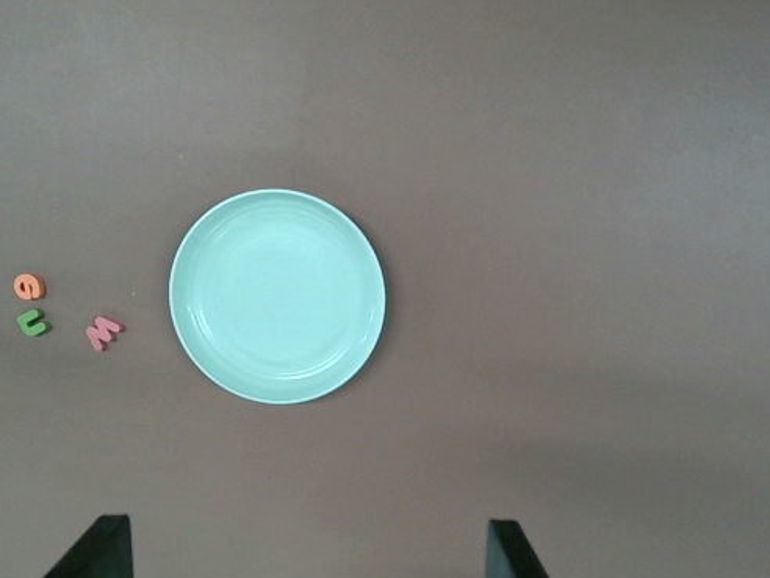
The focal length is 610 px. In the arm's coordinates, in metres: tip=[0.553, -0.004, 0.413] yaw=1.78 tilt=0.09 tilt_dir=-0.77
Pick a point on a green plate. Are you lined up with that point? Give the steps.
Green plate: pixel (276, 296)
Going straight down, the gripper lands at: (370, 306)
Offset right in the picture ≈ -0.089 m
Offset up in the picture ≈ 0.008 m
Picture right, in the arm's axes = (cos(yaw), sin(yaw)) = (cos(1.78), sin(1.78)) = (-0.208, 0.978)
Picture up, in the arm's axes = (-sin(yaw), cos(yaw)) = (-0.978, -0.208)
Move = offset right * picture right + offset up * picture up = -0.089 * (-0.208, 0.978) + 0.008 * (-0.978, -0.208) = (0.011, -0.089) m
Goal = tip + move = (0.553, -0.004) + (0.011, -0.089) = (0.564, -0.093) m
Distance to move = sqrt(0.011^2 + (-0.089)^2) = 0.090 m
Lined up (within 0.02 m)? 0.090 >= 0.02, so no
